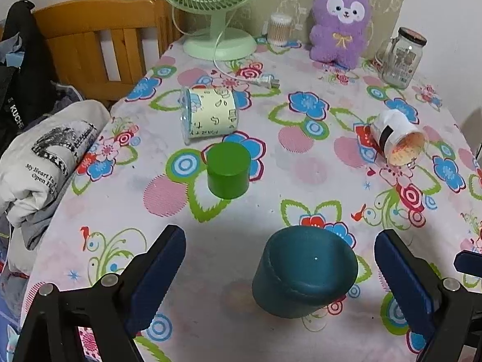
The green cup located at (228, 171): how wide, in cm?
4.6cm
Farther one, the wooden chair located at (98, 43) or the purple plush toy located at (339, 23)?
the wooden chair
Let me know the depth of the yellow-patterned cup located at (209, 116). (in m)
0.309m
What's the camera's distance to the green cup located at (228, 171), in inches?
10.4in
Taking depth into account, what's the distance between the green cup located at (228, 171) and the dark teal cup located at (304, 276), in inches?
6.0in
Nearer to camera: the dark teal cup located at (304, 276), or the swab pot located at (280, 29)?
the dark teal cup
